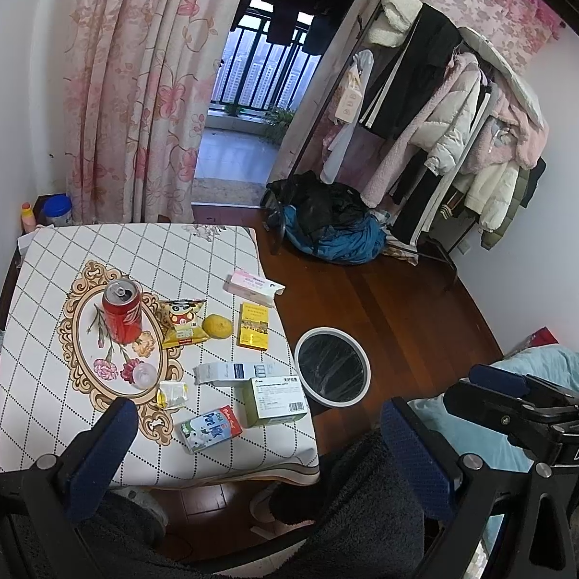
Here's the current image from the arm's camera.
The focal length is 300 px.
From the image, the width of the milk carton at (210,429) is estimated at 5.0 cm.
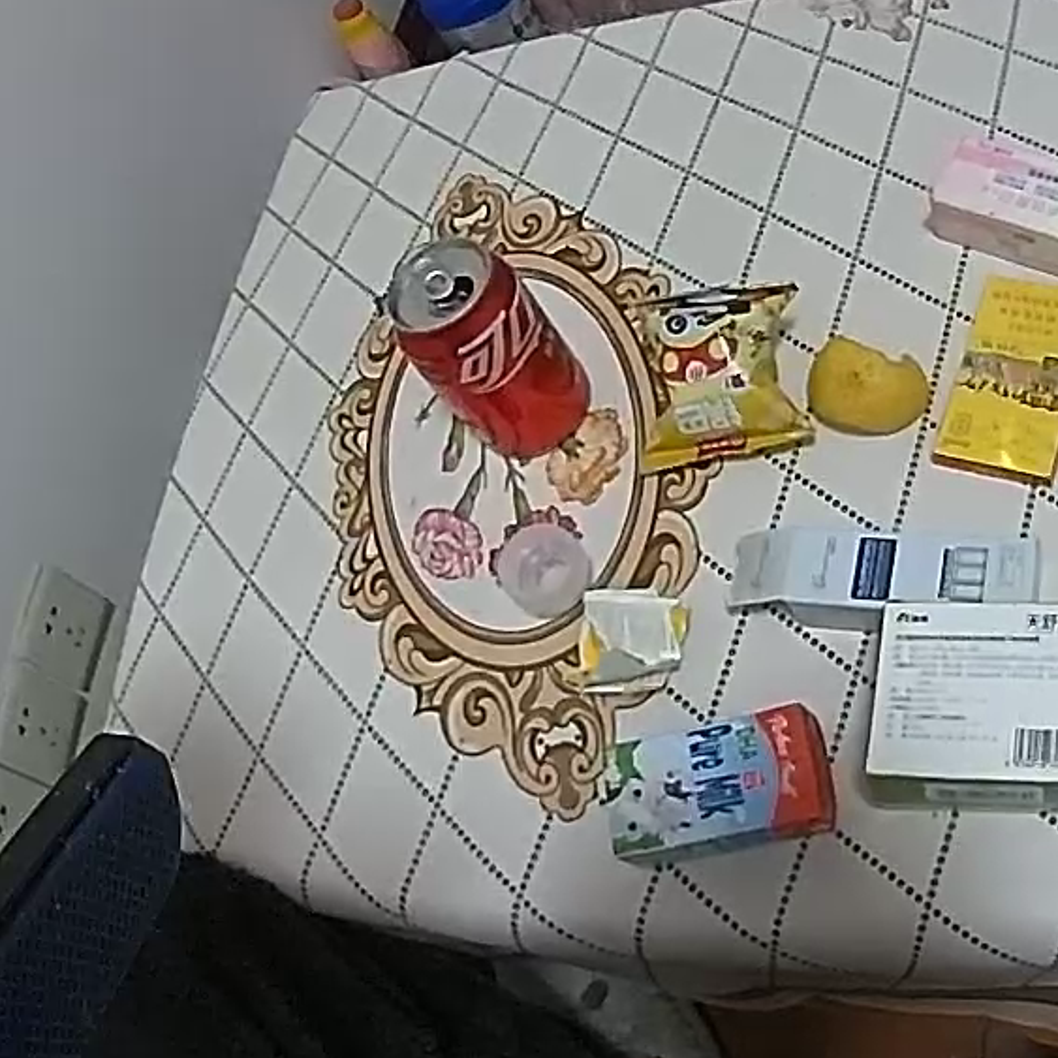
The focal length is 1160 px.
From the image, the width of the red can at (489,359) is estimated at 6.3 cm.
